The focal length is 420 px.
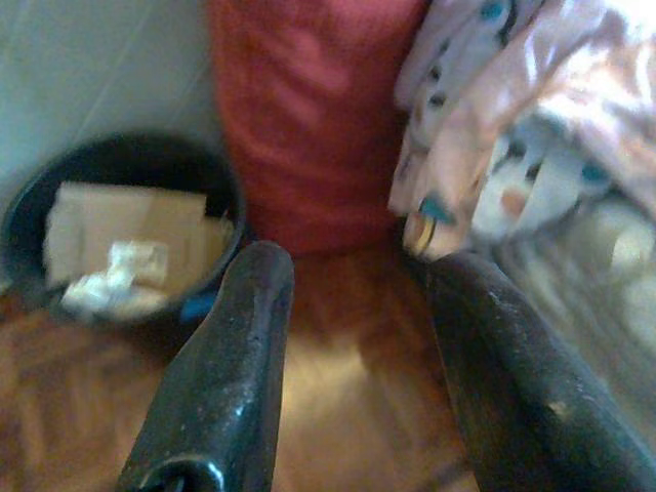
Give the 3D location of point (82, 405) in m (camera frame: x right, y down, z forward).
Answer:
(-0.398, 0.253, 0.672)

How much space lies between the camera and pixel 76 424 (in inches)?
25.78

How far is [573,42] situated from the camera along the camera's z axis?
15.27 inches

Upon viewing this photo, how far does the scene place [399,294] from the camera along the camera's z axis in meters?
0.80

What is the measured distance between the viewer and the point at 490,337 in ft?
0.23

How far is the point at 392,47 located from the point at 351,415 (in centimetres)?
54.8

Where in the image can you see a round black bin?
(195, 170)

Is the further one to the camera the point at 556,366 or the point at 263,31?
the point at 263,31

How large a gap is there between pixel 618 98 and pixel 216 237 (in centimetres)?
47.8

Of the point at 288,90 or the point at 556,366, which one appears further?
the point at 288,90

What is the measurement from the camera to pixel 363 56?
0.51 metres

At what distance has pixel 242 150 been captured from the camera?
59.2cm

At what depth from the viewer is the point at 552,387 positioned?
0.06 meters

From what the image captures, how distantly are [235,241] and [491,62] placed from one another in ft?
1.17

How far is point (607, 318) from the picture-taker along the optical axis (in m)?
0.41

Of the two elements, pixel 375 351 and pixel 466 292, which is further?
pixel 375 351

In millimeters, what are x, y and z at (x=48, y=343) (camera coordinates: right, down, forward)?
(-489, 166, 725)

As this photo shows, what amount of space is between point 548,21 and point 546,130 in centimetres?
12.3

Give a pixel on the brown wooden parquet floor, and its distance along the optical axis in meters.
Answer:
(338, 410), 0.678 meters
